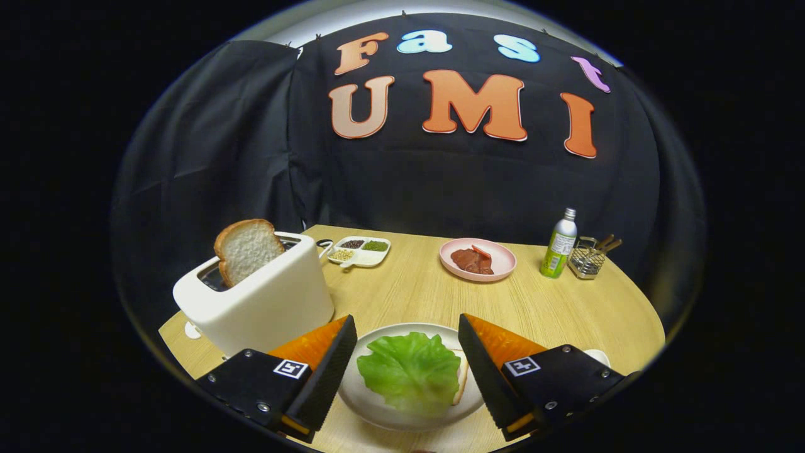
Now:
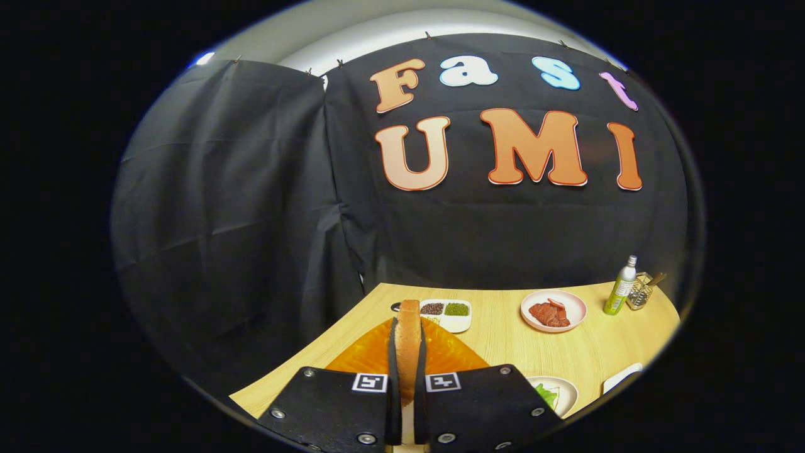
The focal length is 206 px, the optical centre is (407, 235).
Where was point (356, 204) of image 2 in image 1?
[304, 154]
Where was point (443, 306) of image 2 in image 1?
[363, 242]
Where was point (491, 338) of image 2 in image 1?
[402, 276]
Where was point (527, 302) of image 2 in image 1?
[450, 246]
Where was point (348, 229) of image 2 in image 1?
[294, 175]
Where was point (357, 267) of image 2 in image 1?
[300, 211]
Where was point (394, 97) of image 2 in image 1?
[352, 62]
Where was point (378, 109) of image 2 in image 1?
[336, 72]
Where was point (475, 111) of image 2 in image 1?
[421, 72]
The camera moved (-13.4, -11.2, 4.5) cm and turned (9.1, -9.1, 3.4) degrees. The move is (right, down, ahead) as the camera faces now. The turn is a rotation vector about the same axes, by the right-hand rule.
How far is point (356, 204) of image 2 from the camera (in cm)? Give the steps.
Match in image 1: (304, 154)
Lens distortion: too large to triangulate
Estimated depth ≈ 87.6 cm
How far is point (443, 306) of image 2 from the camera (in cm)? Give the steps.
Match in image 1: (363, 242)
Lens distortion: too large to triangulate
Estimated depth ≈ 56.0 cm
